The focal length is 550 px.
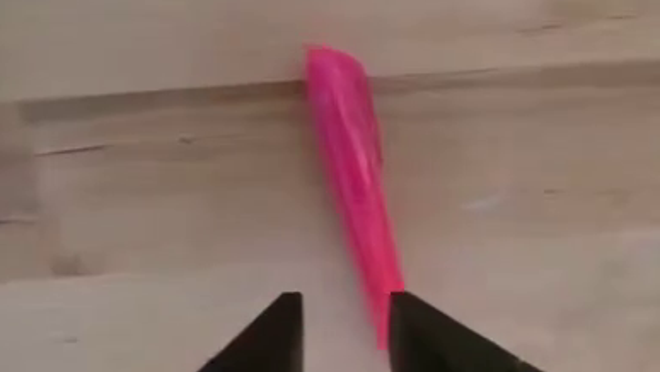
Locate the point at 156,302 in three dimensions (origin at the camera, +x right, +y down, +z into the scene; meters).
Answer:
(-0.049, 0.033, 0.150)

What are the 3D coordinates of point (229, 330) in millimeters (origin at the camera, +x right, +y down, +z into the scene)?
(-29, 41, 155)

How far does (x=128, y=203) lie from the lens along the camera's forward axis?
5.59 inches

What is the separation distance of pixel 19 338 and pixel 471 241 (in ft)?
0.427

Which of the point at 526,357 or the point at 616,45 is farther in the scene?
the point at 526,357

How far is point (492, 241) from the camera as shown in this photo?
15.9 centimetres

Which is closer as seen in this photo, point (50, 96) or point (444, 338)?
point (444, 338)

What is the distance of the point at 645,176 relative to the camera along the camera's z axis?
0.160 m

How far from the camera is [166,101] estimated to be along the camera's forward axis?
0.450 feet

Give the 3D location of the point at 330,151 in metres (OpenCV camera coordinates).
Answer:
(0.000, -0.008, 0.136)

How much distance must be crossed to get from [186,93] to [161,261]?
0.151 feet

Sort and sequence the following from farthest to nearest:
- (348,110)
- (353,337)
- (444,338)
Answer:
(353,337)
(348,110)
(444,338)

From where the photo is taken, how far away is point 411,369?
8.7cm

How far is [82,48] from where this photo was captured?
0.431ft

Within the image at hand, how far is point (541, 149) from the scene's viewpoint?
0.154 m

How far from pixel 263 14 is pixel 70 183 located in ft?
0.213

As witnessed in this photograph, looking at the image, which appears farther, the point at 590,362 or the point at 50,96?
the point at 590,362

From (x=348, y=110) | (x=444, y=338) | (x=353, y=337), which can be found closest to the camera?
(x=444, y=338)

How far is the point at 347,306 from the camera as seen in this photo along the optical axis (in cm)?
15.8

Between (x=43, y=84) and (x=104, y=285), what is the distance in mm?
55

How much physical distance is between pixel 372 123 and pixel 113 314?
0.289 ft

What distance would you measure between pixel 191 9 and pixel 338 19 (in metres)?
0.035

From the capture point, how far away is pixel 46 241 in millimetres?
142
